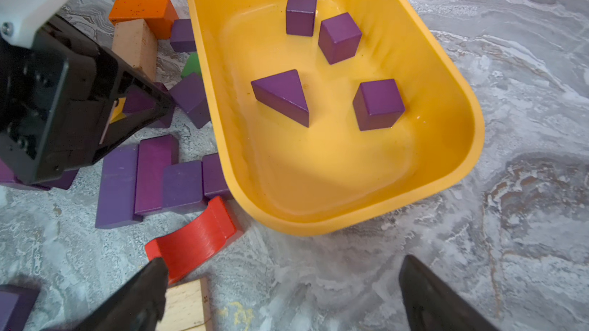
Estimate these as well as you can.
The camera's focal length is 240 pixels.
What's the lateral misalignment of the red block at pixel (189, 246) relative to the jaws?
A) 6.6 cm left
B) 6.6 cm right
A
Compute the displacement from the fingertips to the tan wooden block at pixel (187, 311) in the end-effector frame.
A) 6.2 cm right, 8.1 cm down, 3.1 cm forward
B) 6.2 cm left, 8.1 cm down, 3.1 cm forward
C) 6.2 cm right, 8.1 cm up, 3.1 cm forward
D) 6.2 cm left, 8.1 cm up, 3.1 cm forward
B
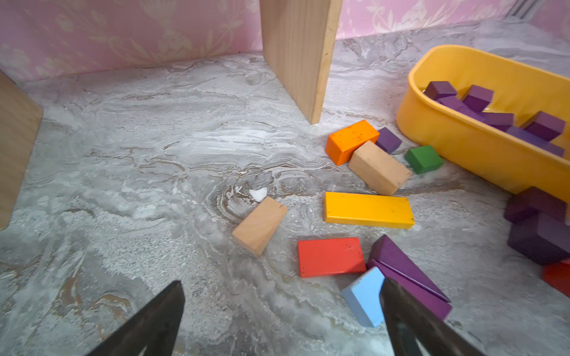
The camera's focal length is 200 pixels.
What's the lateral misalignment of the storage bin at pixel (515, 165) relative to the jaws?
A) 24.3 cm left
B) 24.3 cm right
B
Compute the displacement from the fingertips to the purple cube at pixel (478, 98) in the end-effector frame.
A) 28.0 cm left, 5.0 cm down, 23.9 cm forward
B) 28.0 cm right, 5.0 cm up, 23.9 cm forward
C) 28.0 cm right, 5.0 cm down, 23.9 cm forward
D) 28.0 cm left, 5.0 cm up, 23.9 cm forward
B
